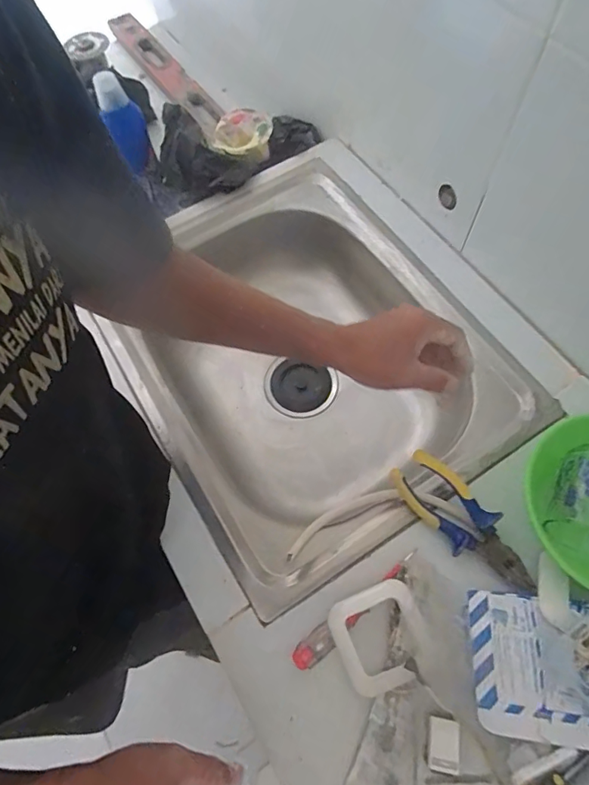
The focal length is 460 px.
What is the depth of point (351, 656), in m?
0.41
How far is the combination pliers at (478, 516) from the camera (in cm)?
46.0
